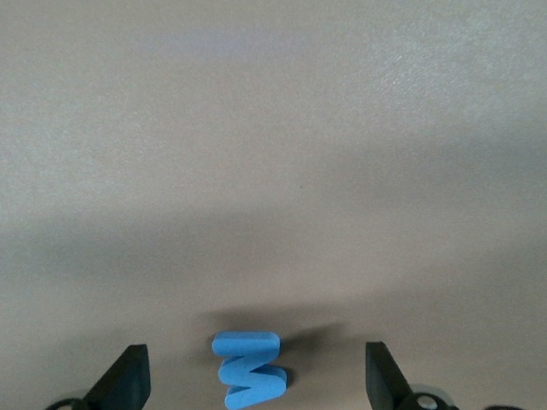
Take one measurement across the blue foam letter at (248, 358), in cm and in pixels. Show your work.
Actual size ~ 3.6 cm
Edges: (243, 332), (259, 403)
Size in the image = sqrt((259 - 243)**2 + (403 - 332)**2) = 73 px
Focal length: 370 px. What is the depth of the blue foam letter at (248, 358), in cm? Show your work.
Depth = focal length * actual size / size in the image = 370 * 3.6 / 73 = 18.2 cm
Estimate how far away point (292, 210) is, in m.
0.171
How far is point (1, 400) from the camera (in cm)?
19.1
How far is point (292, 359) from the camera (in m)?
0.183
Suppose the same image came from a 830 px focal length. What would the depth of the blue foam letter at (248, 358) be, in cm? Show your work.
Depth = focal length * actual size / size in the image = 830 * 3.6 / 73 = 40.9 cm
